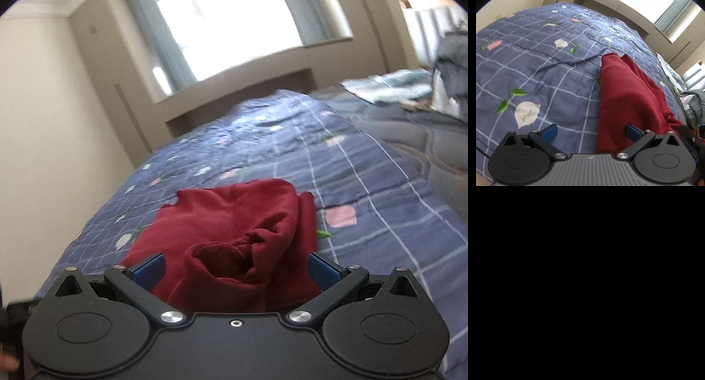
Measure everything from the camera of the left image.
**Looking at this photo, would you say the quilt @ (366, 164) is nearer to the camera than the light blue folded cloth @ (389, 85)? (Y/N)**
Y.

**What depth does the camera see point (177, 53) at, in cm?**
About 183.0 cm.

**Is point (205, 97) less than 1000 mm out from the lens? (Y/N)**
N.

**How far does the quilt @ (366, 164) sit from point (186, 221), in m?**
About 0.281 m.

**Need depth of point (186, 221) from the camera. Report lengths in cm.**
About 25.8 cm.

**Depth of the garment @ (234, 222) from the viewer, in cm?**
About 26.0 cm.

